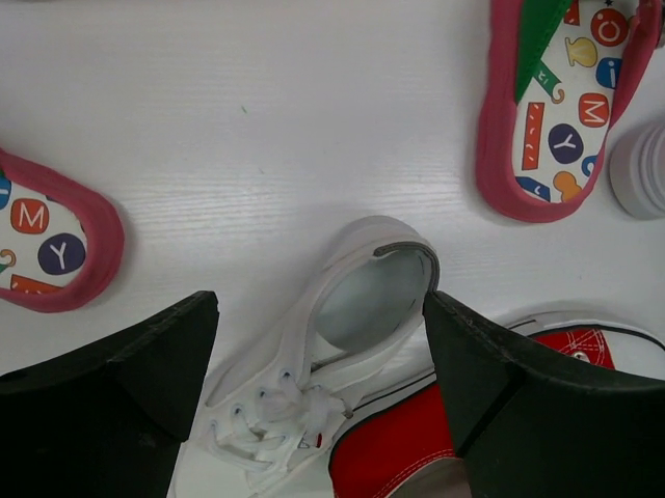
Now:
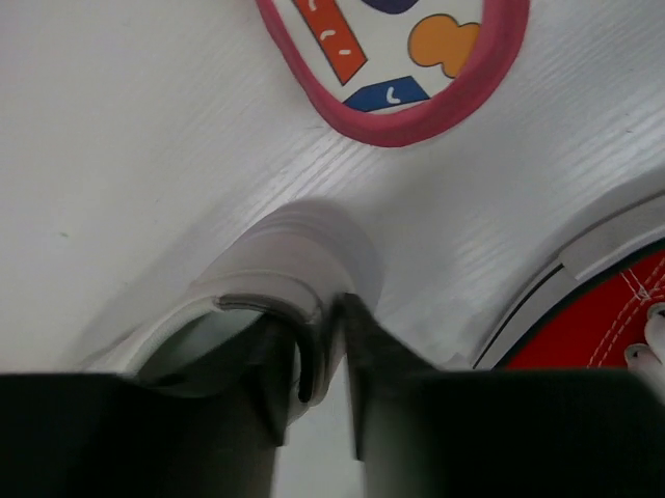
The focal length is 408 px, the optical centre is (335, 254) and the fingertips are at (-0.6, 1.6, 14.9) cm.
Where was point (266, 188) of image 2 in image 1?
[410, 186]
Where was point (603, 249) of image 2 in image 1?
[560, 319]
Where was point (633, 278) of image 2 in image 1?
[571, 336]
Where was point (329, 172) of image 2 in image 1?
[449, 203]
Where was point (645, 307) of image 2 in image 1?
[572, 351]
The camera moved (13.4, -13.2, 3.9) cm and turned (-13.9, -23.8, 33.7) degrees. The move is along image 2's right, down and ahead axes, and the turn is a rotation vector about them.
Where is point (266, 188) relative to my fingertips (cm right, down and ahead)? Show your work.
In image 1: (410, 186)
Lens distortion: small
With the camera's turn undone = (410, 186) rotated by (13.9, 23.8, -33.7) degrees = (516, -35)
Parallax in x = 516 - 266 = 250 px
Pixels from centre = 516 - 335 = 181 px
Depth = (focal length * move right - pixels from centre * move ahead) / parallax = (408 * 13.4 - 181 * 3.9) / 250 = (5467.2 - 705.9) / 250 = 4761.3 / 250 = 19.0 cm
Right of the camera = (x - centre x) * depth / focal length = (266 - 335) * 19.0 / 408 = -3.2 cm
Down from the camera = (y - centre y) * depth / focal length = (188 - 254) * 19.0 / 408 = -3.1 cm
Offset = (right, down, depth) - fingertips = (-3.2, -3.1, 19.0) - (-0.6, 1.6, 14.9) = (-2.6, -4.7, 4.1) cm
Would closing now pinch that exact spot? no
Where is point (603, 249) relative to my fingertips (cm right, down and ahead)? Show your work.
In image 1: (560, 319)
Lens distortion: small
With the camera's turn undone = (560, 319) rotated by (13.9, 23.8, -33.7) degrees = (839, -39)
Parallax in y = -39 - 249 = -288 px
Pixels from centre = -39 - 254 = -293 px
Depth = (focal length * move down - pixels from centre * move ahead) / parallax = (408 * (-13.2) - (-293) * 3.9) / (-288) = (-5385.6 - (-1142.7)) / (-288) = -4242.9 / (-288) = 14.7 cm
Right of the camera = (x - centre x) * depth / focal length = (603 - 335) * 14.7 / 408 = 9.7 cm
Down from the camera = (y - centre y) * depth / focal length = (249 - 254) * 14.7 / 408 = -0.2 cm
Offset = (right, down, depth) - fingertips = (9.7, -0.2, 14.7) - (-0.6, 1.6, 14.9) = (10.3, -1.8, -0.2) cm
Would closing now pinch that exact spot? no
